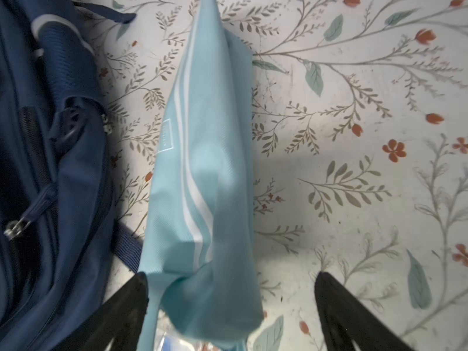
Is the claim 'the metal zip slider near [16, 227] is not on the right side of the photo' correct?
Answer:
yes
To measure how far the metal zip slider is from the gripper, holding the tape's zero end at the metal zip slider, which way would the tape run as seen from the camera, right or left?
Answer:
right
Suppose a fan blew on the floral table cover near [386, 120] from the side that faces the centre of the picture. Which way would it get pushed, right or left?
Answer:
right
